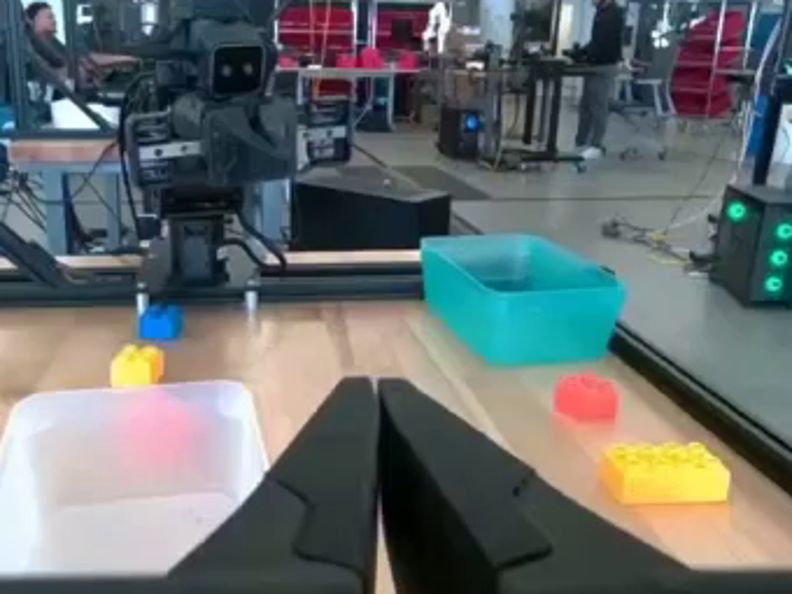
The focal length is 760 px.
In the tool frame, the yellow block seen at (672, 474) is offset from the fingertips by 8 inches to the right, 8 inches down and 11 inches forward.
